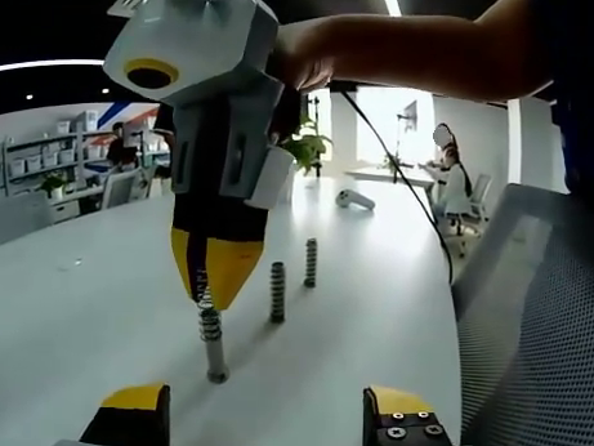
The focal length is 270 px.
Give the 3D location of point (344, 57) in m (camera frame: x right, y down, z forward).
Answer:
(0.037, -0.123, 0.172)

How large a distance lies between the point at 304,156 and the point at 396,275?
626 mm

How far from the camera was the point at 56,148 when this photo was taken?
339.6 centimetres

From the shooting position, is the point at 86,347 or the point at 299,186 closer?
the point at 86,347

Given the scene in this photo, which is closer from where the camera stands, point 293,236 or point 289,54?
point 289,54

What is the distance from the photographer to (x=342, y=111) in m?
5.410

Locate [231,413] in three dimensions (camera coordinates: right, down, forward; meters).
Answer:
(-0.041, 0.123, 0.143)

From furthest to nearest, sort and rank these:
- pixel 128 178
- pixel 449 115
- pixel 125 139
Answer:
pixel 449 115
pixel 125 139
pixel 128 178

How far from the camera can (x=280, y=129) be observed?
0.444 ft

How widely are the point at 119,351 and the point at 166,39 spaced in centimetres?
24.4

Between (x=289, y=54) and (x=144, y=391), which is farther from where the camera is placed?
(x=289, y=54)

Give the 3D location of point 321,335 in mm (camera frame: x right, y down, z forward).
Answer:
(24, 102, 233)

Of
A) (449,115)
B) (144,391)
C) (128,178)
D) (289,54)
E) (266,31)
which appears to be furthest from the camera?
(449,115)

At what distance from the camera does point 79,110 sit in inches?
146.55

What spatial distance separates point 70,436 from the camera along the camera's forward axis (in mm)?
88

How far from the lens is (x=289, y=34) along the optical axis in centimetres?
14.3

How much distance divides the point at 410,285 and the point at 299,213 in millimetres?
463

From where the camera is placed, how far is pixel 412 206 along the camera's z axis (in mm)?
962

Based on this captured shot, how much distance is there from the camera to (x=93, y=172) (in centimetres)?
411.2

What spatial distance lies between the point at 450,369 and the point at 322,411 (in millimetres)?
118

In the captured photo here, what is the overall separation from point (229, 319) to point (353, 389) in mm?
144

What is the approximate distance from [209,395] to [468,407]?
20.5 centimetres

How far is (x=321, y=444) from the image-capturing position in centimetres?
12.2
